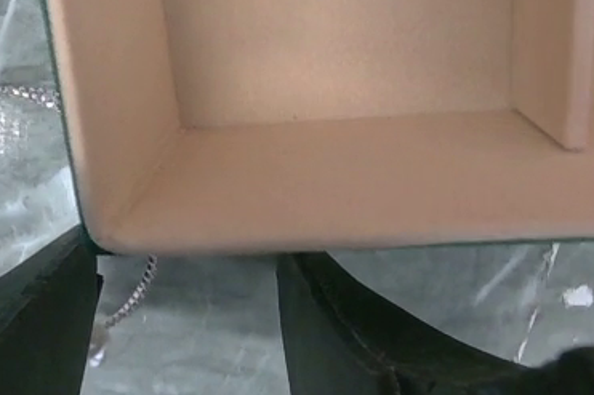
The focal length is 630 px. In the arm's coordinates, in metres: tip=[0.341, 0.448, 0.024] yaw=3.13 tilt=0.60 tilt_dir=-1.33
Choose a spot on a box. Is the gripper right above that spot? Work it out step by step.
Box: at (385, 15)
Spot straight below the gripper: (189, 233)
Gap right in the picture ≈ 0.042 m
Gap up in the picture ≈ 0.052 m
Picture right, in the arm's axes = (cos(yaw), sin(yaw)) = (cos(3.13), sin(3.13)) = (-1.000, 0.012)
Picture up, in the arm's axes = (-sin(yaw), cos(yaw)) = (-0.012, -1.000)
Move = gap right × picture right + gap up × picture up = 0.042 × (-1.000, 0.012) + 0.052 × (-0.012, -1.000) = (-0.043, -0.051) m
Goal = tip + move = (0.341, 0.448) + (-0.043, -0.051) = (0.298, 0.397) m
Distance to move = √((-0.043)² + (-0.051)²) = 0.067 m
Lined up (within 0.02 m)? 0.067 ≥ 0.02, so no
